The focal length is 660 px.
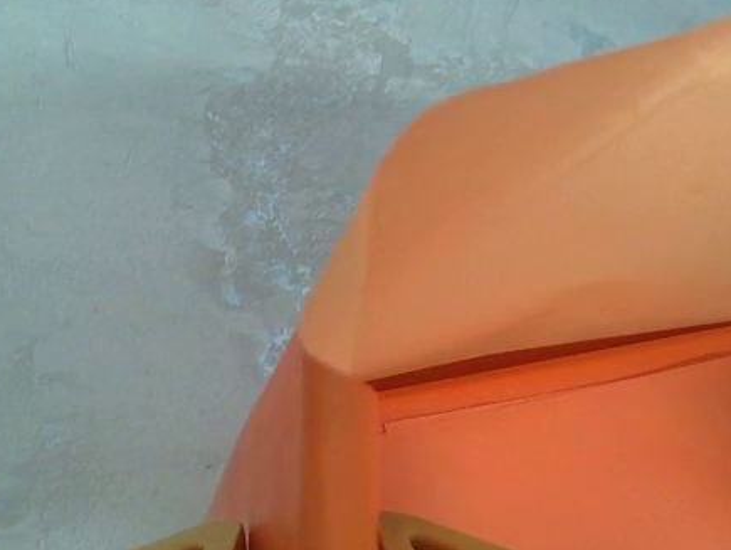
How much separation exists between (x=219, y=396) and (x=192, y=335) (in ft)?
0.089

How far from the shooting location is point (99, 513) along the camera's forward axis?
0.706ft

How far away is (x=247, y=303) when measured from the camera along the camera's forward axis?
0.888 ft

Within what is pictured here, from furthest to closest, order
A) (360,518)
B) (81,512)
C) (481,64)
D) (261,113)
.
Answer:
(481,64)
(261,113)
(81,512)
(360,518)

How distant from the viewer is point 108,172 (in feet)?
0.912

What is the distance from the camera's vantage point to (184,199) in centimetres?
28.4

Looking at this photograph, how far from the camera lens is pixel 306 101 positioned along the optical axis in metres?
0.333

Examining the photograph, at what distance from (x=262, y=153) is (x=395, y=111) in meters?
0.080

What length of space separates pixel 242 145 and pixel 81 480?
16.6 cm

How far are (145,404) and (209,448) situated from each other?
0.029m

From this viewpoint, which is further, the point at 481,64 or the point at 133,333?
the point at 481,64

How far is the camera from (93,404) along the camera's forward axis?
0.231 m

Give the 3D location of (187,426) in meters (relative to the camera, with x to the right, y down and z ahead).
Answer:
(-0.067, 0.057, 0.239)

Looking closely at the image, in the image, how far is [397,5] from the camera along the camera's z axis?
15.28 inches

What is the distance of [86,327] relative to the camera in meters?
0.244

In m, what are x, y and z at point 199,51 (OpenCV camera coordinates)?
(-0.084, -0.112, 0.326)

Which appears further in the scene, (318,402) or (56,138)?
(56,138)
